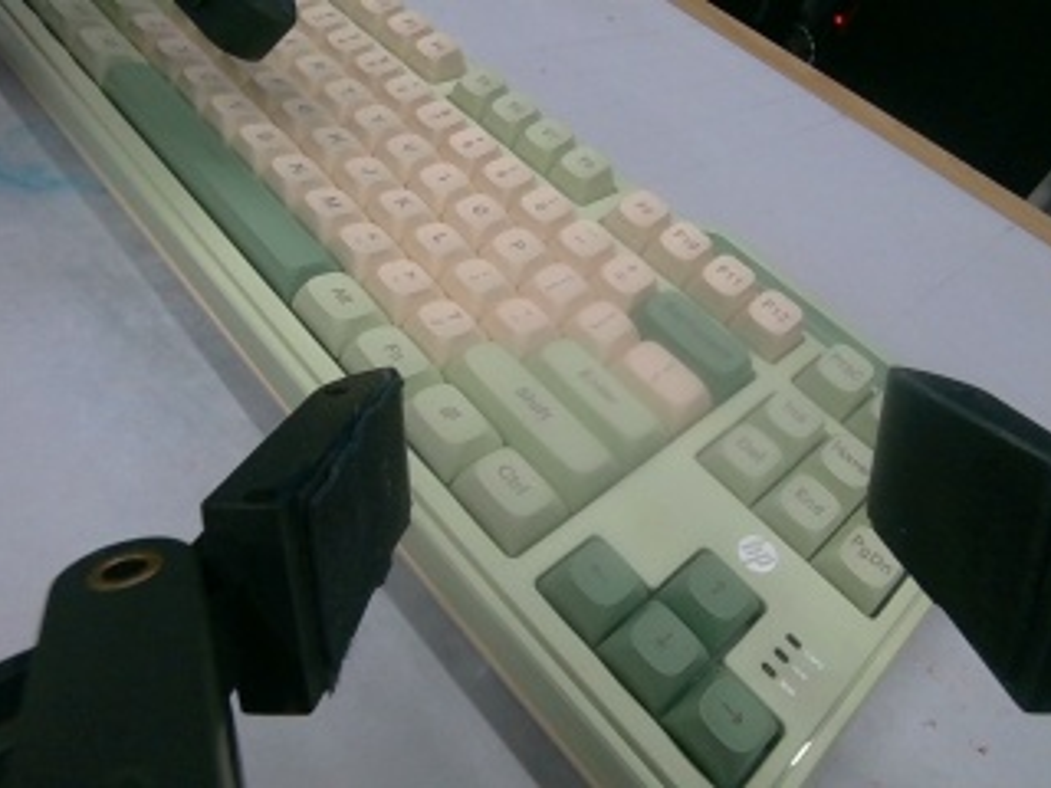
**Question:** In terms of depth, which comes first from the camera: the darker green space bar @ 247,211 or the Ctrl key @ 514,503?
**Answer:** The Ctrl key is the nearer one.

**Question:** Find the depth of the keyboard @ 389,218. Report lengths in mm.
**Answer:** That's 215 millimeters.

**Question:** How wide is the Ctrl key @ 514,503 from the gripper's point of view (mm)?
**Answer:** About 23 millimeters across.

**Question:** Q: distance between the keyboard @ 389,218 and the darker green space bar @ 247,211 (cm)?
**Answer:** 3.9 centimeters

